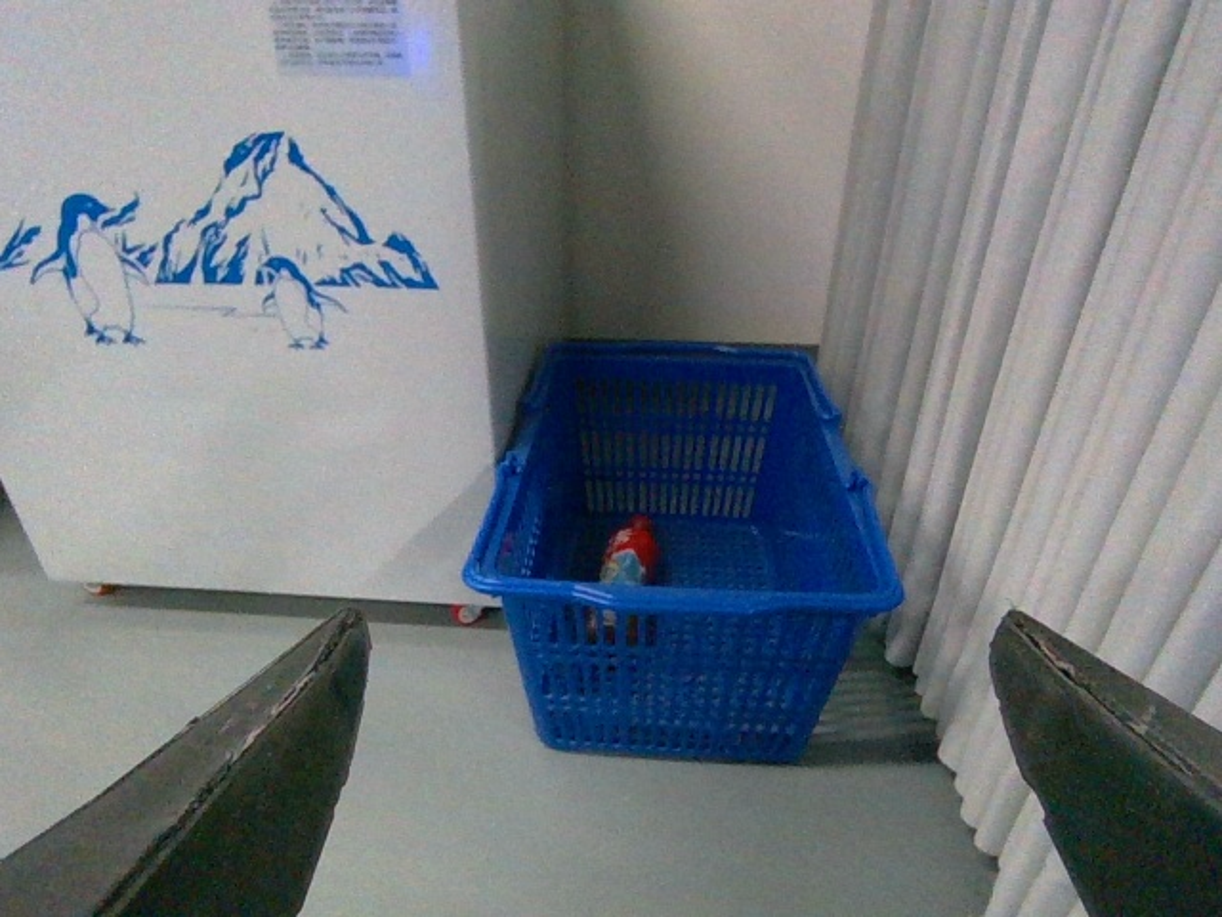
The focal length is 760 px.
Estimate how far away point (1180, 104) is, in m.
0.398
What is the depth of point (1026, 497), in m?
0.565
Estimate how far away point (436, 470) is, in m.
0.757
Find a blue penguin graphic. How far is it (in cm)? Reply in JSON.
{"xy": [96, 268], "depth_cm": 64.9}
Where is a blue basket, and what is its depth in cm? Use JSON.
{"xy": [715, 660], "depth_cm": 66.3}
